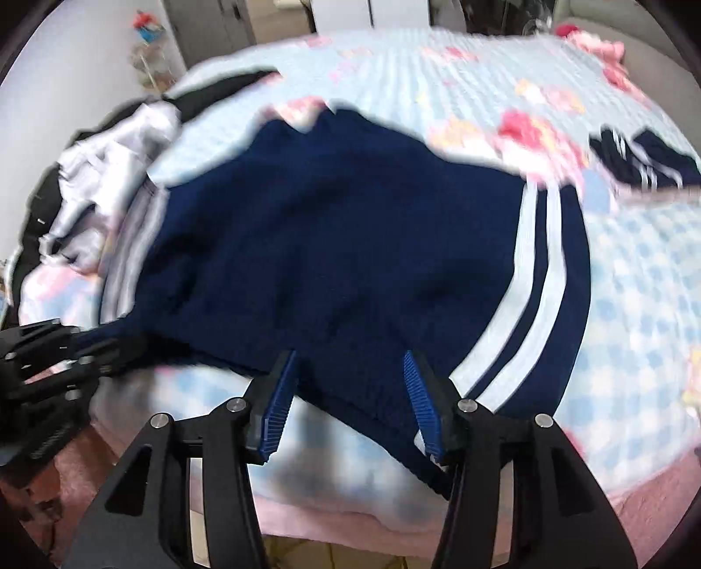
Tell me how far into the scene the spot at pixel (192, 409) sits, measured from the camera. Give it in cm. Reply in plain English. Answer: 12.9cm.
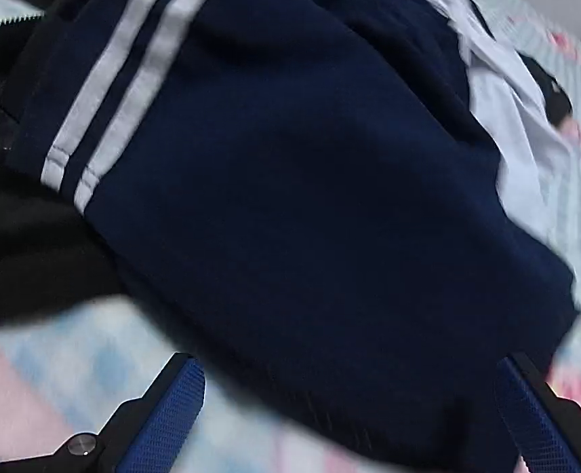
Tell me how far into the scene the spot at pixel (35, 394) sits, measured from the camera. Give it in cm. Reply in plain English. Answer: 15.4cm.
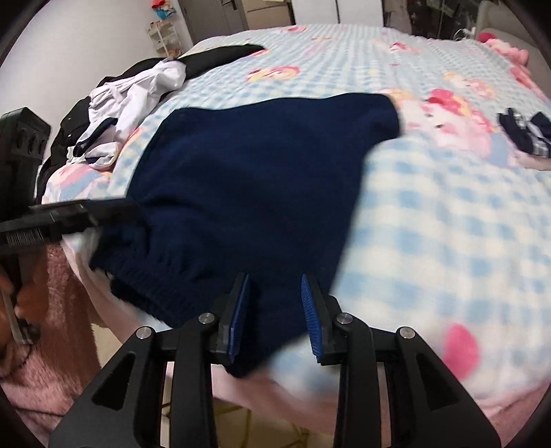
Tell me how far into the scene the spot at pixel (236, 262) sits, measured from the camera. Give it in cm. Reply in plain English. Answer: 12.6cm.
